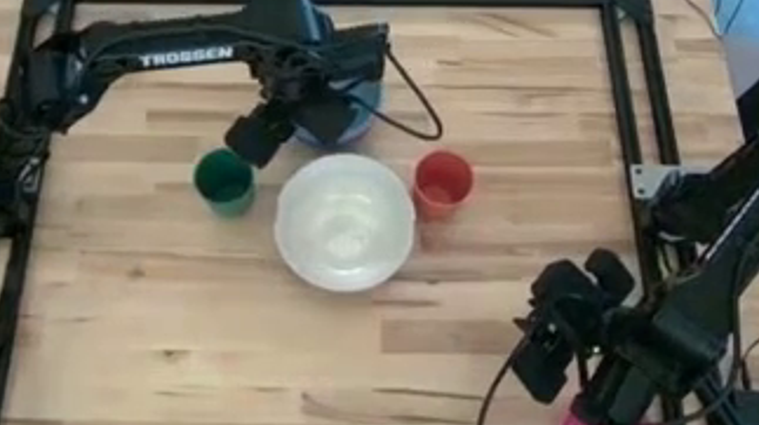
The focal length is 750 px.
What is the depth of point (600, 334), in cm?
77.1
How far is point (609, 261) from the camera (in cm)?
85.4
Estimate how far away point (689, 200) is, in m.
0.89
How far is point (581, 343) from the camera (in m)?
0.80
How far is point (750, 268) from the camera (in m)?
0.66
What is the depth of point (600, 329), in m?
0.77
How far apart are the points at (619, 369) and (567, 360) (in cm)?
11.8
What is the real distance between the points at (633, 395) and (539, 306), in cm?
12.4
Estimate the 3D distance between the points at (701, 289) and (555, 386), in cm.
21.0
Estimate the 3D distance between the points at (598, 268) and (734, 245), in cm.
20.4
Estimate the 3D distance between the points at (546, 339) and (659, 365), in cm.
15.1
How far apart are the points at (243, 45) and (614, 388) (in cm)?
48.3
